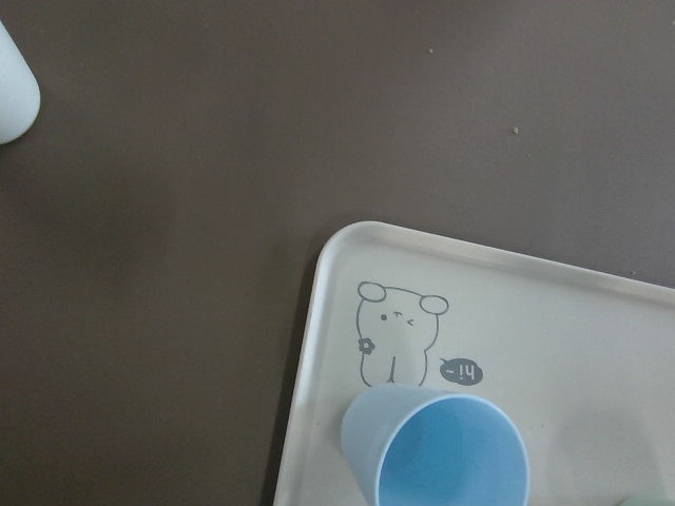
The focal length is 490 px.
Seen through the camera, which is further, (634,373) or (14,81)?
(634,373)

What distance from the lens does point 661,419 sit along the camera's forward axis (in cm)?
32.9

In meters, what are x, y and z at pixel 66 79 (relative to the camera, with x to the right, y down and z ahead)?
(-0.166, -0.108, 0.299)

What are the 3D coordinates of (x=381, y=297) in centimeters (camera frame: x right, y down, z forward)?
(2.7, 2.7, 31.0)

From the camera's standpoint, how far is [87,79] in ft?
0.988

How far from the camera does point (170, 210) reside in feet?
0.976

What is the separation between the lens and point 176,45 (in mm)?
313

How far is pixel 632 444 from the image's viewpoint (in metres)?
0.322

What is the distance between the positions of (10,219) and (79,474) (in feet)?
0.491

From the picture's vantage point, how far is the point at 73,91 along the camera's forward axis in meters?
0.299

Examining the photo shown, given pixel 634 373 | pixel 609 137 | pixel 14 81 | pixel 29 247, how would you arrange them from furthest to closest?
pixel 609 137
pixel 634 373
pixel 29 247
pixel 14 81

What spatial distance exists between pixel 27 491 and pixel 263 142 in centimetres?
23.9

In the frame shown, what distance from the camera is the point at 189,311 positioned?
291 mm

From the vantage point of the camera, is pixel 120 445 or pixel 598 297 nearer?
pixel 120 445

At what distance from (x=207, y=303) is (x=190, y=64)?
152 mm

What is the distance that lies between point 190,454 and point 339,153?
0.668 feet

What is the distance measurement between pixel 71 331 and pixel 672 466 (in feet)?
1.280

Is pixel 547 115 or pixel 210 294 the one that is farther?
pixel 547 115

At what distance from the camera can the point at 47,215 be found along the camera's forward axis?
11.25 inches

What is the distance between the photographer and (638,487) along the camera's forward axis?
319 mm

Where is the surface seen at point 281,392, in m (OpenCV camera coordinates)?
(-0.034, 0.082, 0.292)

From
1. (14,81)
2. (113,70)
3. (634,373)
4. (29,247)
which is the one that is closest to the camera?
(14,81)

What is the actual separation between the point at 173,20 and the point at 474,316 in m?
0.272
